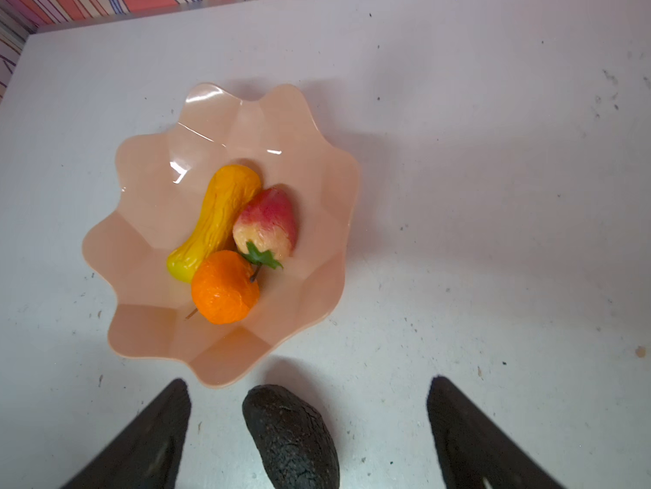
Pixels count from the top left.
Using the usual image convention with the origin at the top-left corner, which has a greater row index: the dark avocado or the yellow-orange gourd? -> The dark avocado.
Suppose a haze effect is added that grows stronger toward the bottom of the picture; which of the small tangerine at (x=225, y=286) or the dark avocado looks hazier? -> The dark avocado.
